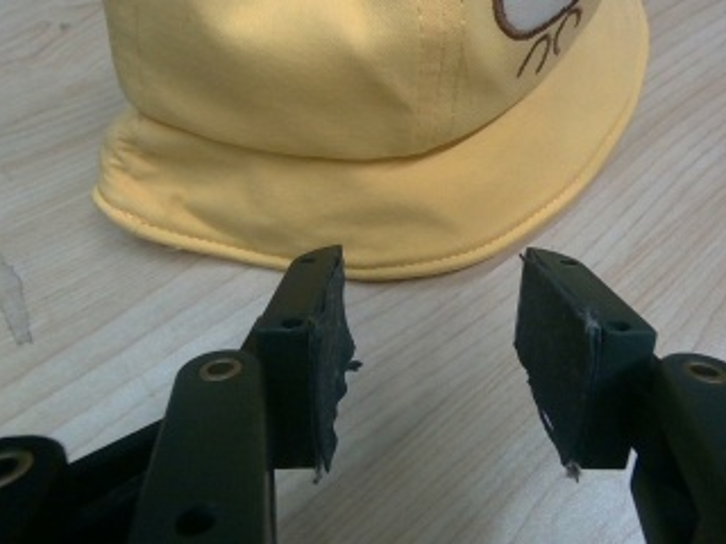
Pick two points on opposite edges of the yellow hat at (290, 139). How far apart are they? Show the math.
Real span ≈ 17.2 cm
Edge pixels: (107, 139), (615, 139)
Span in pixels = 615 - 107 = 508 px
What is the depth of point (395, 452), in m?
0.137
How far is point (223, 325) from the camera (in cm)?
15.4
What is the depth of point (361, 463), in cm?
13.5
